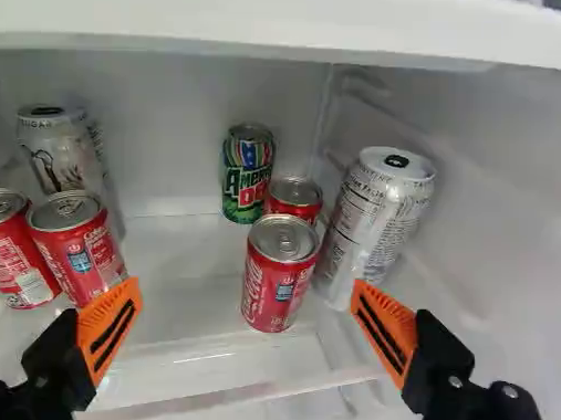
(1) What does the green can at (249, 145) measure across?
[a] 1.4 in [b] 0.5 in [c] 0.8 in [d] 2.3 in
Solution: d
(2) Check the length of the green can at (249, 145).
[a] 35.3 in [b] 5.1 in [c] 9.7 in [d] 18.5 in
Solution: b
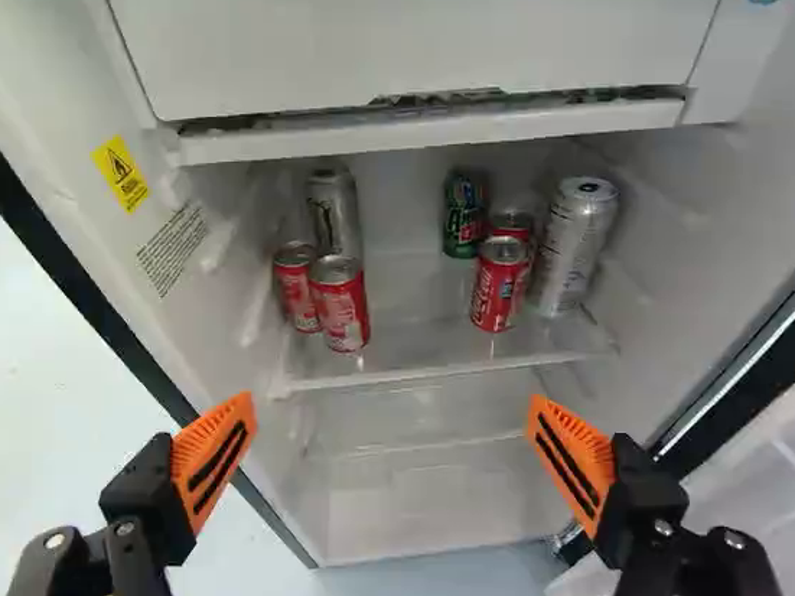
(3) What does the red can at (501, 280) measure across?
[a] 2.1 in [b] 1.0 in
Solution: a
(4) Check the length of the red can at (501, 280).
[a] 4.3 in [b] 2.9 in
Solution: a
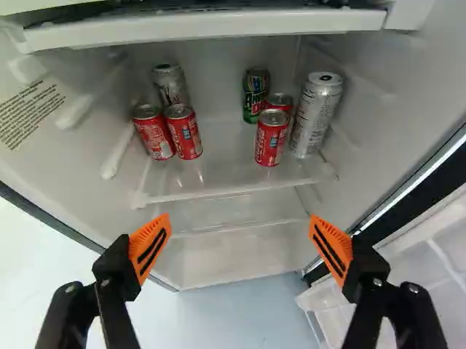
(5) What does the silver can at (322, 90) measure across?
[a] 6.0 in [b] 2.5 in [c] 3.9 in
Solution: b
